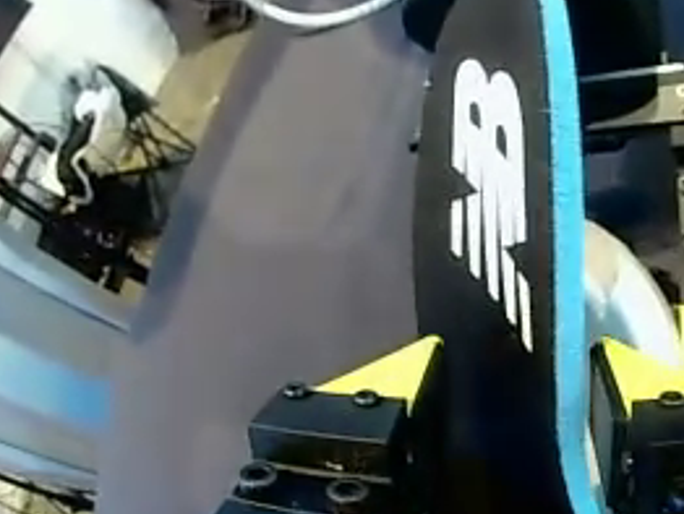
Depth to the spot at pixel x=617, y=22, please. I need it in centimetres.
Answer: 13.2 centimetres
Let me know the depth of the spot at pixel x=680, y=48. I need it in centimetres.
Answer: 23.0 centimetres
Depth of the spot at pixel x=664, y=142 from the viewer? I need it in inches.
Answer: 8.7 inches
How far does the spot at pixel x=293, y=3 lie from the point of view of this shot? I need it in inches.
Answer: 21.3 inches
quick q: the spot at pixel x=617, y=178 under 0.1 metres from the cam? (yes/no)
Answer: no
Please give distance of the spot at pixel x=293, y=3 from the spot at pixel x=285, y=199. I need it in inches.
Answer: 10.4 inches
